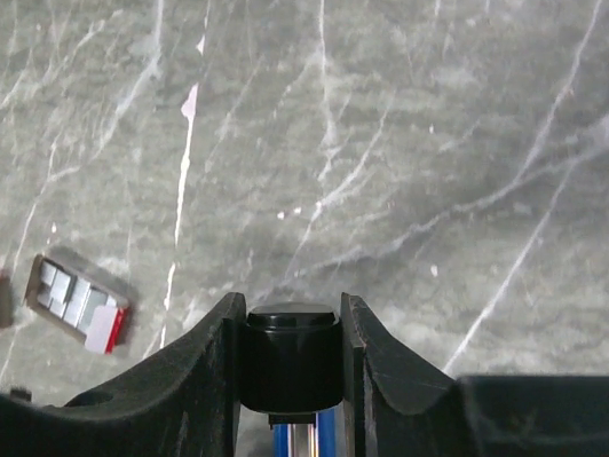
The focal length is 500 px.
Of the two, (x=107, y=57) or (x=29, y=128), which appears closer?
(x=107, y=57)

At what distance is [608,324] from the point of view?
0.238 metres

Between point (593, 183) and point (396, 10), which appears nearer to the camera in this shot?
point (593, 183)

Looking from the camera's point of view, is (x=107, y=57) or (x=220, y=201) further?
(x=107, y=57)

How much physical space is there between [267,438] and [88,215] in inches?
7.50

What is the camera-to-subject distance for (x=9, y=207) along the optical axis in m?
0.369

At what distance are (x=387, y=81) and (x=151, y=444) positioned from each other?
249mm

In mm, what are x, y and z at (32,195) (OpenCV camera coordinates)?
(-195, -24, 361)

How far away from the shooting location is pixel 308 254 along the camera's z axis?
0.954ft

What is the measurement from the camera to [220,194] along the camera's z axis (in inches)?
12.18

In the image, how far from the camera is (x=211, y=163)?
0.311 m

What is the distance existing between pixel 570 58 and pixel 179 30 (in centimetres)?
22.6

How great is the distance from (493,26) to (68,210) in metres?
0.293

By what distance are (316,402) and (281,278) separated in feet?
0.535

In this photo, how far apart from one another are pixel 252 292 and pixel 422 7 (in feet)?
0.614

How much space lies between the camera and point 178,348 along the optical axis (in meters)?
0.100

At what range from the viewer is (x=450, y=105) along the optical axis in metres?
0.262

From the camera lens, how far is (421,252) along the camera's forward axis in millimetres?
268

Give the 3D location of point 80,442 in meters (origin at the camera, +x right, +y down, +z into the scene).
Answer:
(-0.021, 0.020, 0.045)

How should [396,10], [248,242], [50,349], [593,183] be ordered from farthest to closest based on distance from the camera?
[50,349] → [248,242] → [396,10] → [593,183]

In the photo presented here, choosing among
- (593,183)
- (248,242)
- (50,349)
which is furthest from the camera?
(50,349)

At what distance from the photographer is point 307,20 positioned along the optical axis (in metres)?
0.288

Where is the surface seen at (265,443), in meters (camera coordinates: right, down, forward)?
(-0.024, 0.133, 0.302)
